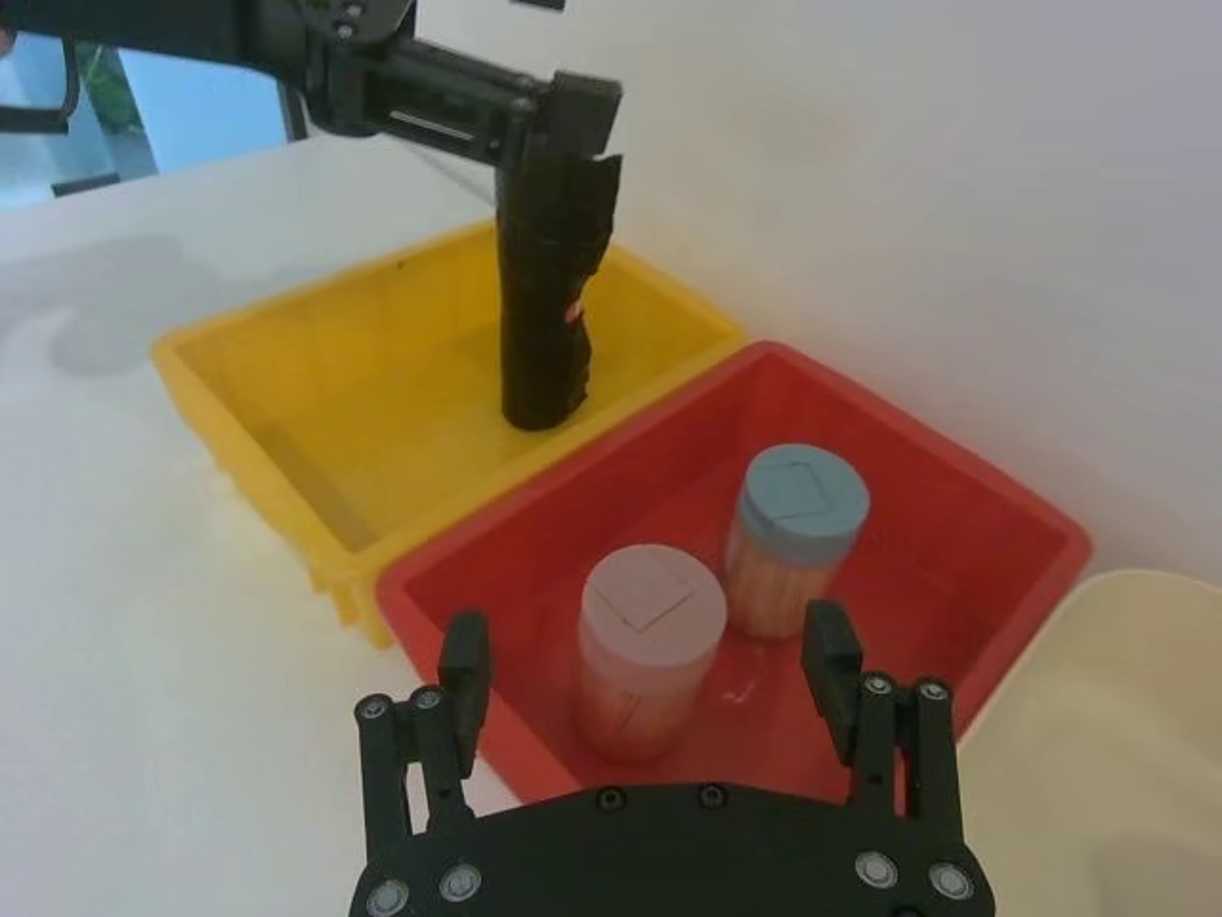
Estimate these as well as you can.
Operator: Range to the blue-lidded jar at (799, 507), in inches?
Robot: 11.5 in
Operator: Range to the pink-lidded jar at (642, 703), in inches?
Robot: 10.1 in
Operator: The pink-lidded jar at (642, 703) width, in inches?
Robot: 1.9 in
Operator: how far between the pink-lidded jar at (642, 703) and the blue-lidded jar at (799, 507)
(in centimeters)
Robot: 9.7 cm
